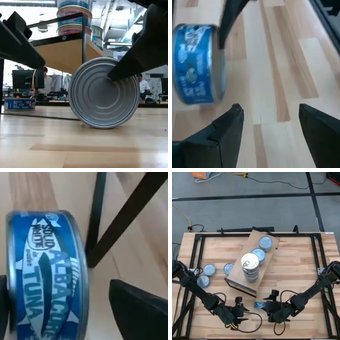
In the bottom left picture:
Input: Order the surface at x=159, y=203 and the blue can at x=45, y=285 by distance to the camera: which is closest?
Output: the blue can at x=45, y=285
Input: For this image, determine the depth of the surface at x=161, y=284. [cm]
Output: about 21.7cm
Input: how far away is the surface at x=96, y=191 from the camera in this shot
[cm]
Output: about 25.0cm
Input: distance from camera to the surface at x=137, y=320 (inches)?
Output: about 3.4in
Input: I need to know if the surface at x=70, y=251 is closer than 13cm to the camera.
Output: yep
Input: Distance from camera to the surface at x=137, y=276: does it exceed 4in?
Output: yep
